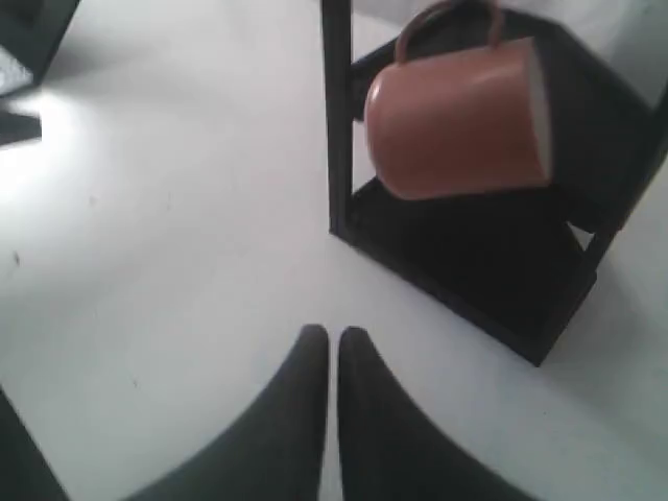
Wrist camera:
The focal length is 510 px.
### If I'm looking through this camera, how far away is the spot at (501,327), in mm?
Around 430 mm

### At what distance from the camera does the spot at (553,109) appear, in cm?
Around 38.5 cm

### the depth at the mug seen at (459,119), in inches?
Around 10.5 in

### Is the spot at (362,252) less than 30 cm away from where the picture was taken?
No

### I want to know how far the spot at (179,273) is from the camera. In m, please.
Around 0.481 m

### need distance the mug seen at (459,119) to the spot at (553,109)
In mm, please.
Around 158 mm

